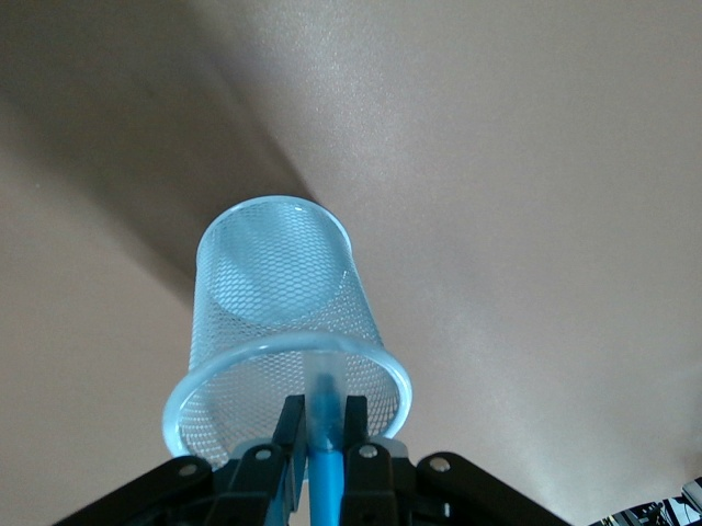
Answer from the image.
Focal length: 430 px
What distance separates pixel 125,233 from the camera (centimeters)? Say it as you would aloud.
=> Twenty centimetres.
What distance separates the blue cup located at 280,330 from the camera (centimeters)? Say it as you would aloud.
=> Thirteen centimetres.
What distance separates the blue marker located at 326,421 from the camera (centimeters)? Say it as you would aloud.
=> Fourteen centimetres.
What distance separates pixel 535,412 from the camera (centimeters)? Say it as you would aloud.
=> Thirty-eight centimetres.
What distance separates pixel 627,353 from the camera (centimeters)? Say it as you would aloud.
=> Thirty-five centimetres.
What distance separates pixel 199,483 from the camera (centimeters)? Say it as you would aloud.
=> Eleven centimetres.
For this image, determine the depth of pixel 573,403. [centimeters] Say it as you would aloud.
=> Thirty-eight centimetres.
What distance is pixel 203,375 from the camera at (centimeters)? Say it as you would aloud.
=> Twelve centimetres.
